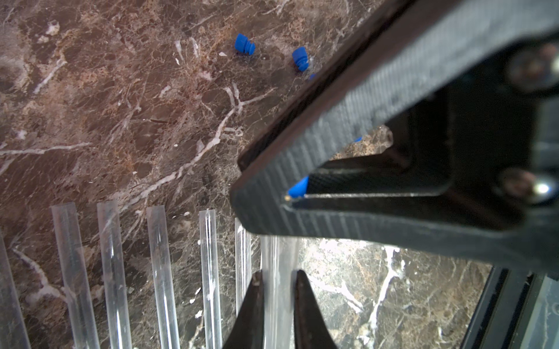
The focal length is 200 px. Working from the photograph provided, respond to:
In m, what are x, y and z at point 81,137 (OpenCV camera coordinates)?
(-0.191, -0.030, 0.192)

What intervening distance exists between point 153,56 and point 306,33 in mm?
174

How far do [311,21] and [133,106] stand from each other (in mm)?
220

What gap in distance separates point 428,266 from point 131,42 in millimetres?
393

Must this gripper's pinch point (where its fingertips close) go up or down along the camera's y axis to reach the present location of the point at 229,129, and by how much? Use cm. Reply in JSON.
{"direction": "up", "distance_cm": 9.1}

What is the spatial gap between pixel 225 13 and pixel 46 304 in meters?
0.319

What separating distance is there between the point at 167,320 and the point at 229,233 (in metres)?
0.089

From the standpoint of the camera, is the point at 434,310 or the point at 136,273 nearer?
the point at 136,273

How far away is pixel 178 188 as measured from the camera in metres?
0.195

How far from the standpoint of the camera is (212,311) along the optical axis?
183 millimetres

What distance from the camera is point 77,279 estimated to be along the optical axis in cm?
17.5

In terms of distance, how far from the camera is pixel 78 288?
174mm

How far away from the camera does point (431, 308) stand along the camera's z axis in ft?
0.674

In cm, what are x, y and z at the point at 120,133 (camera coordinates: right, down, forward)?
(-15.6, -3.4, 19.6)

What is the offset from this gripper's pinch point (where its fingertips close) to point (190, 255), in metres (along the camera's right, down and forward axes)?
(-0.081, 0.027, 0.093)

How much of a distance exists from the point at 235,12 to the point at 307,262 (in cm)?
27.3

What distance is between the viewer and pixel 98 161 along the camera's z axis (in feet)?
0.626

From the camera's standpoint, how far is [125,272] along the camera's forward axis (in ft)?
0.592

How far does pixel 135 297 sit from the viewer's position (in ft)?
0.585

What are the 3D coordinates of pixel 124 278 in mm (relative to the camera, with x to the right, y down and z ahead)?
(-138, 94, 179)

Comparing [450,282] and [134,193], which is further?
[450,282]

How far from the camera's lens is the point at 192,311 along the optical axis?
0.182 meters

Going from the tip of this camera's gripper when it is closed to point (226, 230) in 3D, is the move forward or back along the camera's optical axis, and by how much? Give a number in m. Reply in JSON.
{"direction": "forward", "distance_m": 0.099}

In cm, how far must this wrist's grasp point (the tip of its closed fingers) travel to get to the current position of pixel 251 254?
10.5
